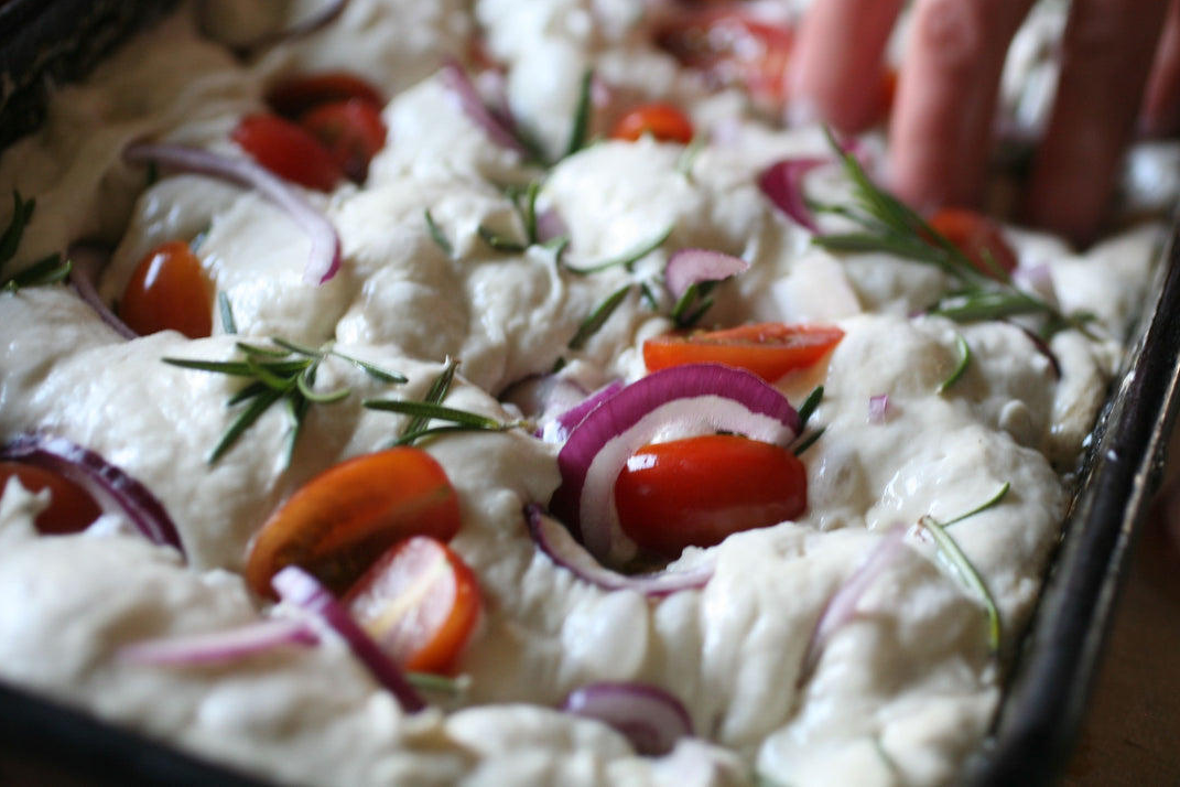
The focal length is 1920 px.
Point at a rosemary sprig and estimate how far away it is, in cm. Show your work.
Pixel: (934, 251)
Edges: (810, 204), (1084, 329)
Size in the image = √((1084 - 810)² + (329 - 204)²) = 301 px
Actual size ≈ 4.8 cm
Depth = focal length · actual size / size in the image = 1920 · 4.8 / 301 = 30.6 cm
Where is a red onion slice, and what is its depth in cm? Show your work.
Pixel: (656, 418)
Edges: (551, 504), (758, 376)
Size in the image = √((758 - 551)² + (504 - 376)²) = 243 px
Actual size ≈ 3.3 cm
Depth = focal length · actual size / size in the image = 1920 · 3.3 / 243 = 26.1 cm
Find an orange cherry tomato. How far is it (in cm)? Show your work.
Pixel: (354, 518)
Edges: (245, 566), (447, 476)
Size in the image = √((447 - 245)² + (566 - 476)²) = 221 px
Actual size ≈ 2.8 cm
Depth = focal length · actual size / size in the image = 1920 · 2.8 / 221 = 24.3 cm
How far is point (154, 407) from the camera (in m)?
0.25
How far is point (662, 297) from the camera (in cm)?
29.0
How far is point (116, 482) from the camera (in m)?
0.24
